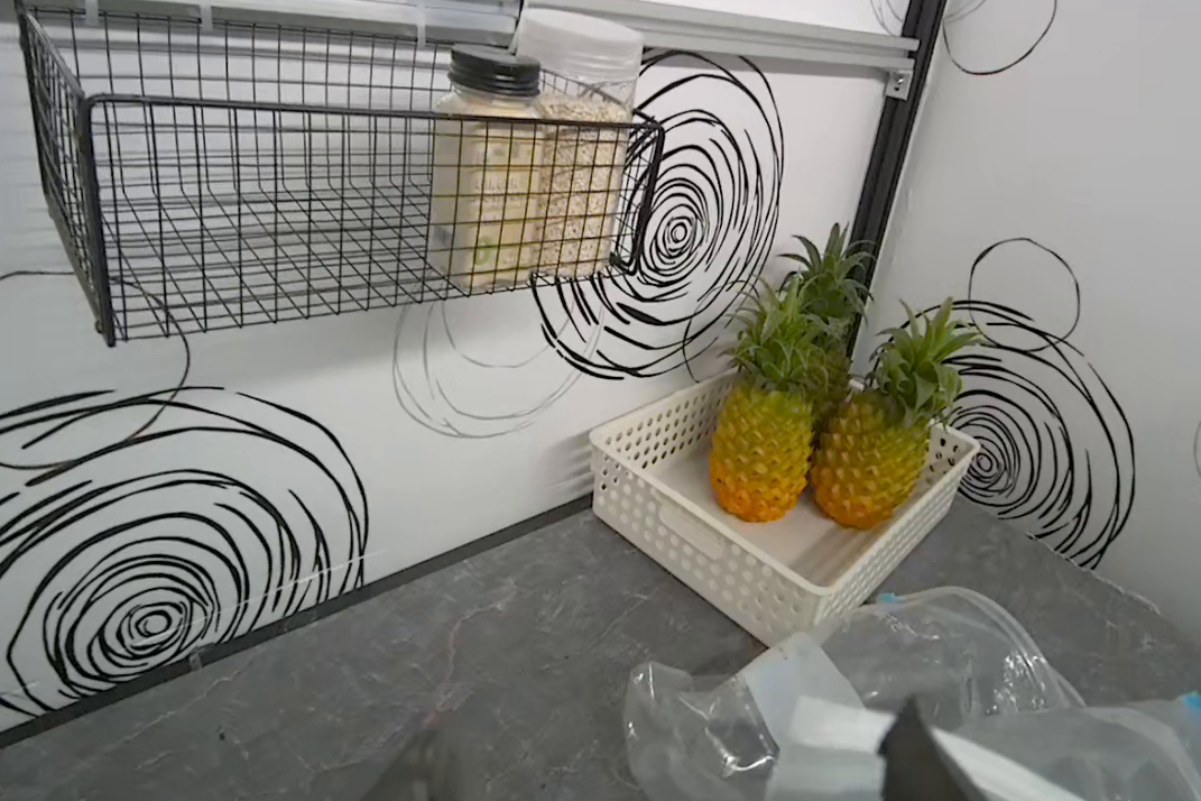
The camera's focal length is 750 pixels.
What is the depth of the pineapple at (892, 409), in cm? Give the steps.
True span: about 22.3 cm
Edge pixels: (837, 521), (946, 302)
Span in the image = sqrt((946 - 837)^2 + (521 - 302)^2) = 245 px
Distance from the camera = focal length * true span / span in the image = 750 * 22.3 / 245 = 68.3 cm
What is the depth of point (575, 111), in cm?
38.0
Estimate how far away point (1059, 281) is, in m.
0.79
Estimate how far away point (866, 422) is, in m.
0.72
